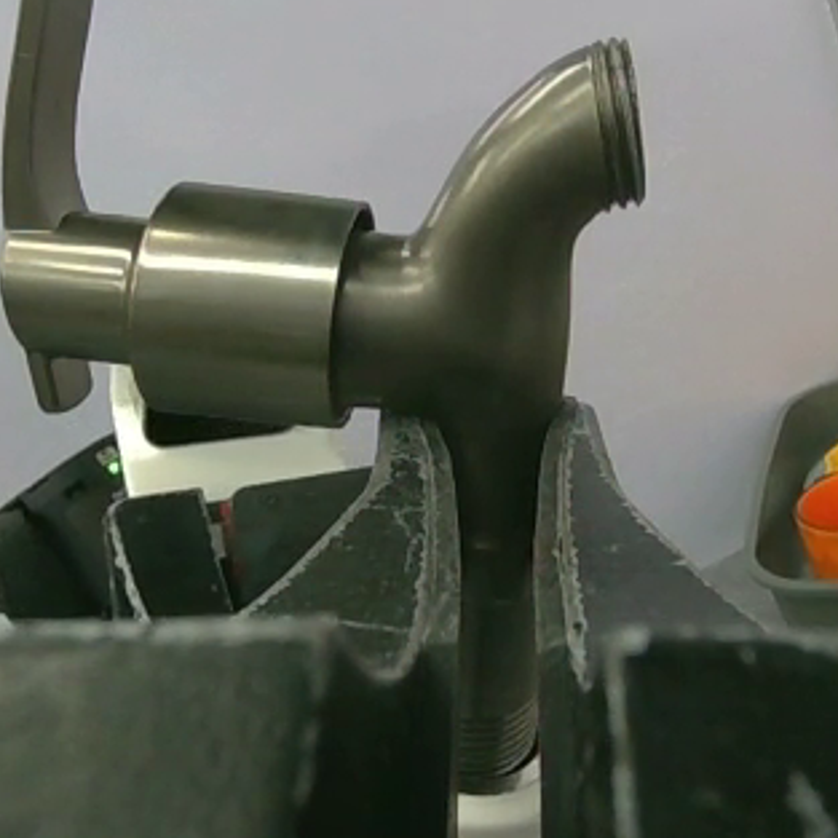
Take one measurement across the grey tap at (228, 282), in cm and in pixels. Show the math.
True span ≈ 7.0 cm
Edges: (5, 238), (567, 349)
Span in the image = sqrt((567 - 5)^2 + (349 - 238)^2) = 573 px
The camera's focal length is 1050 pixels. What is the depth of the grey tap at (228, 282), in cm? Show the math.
Depth = focal length * true span / span in the image = 1050 * 7.0 / 573 = 12.8 cm
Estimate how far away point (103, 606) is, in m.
0.311
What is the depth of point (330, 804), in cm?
3.9
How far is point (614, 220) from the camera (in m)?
0.860
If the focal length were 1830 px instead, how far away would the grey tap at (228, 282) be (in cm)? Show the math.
Depth = focal length * true span / span in the image = 1830 * 7.0 / 573 = 22.4 cm
